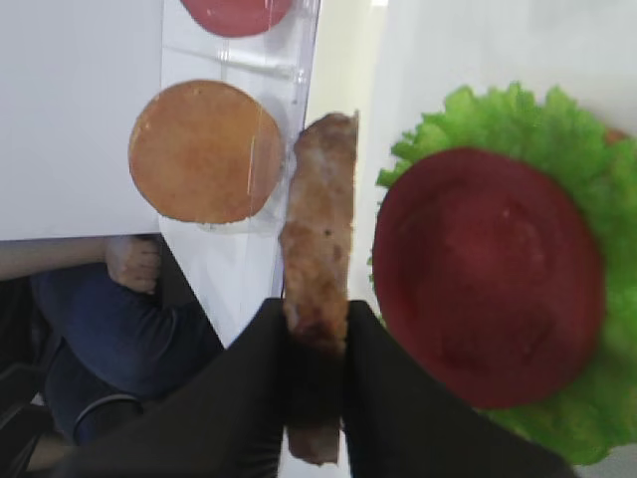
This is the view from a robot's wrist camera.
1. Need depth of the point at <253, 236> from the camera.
Estimated at 40.5 cm.
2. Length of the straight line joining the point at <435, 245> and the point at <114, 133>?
I'd say 65.0 cm.
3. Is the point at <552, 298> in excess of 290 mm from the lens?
No.
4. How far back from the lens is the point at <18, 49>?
Depth: 62.0 cm.
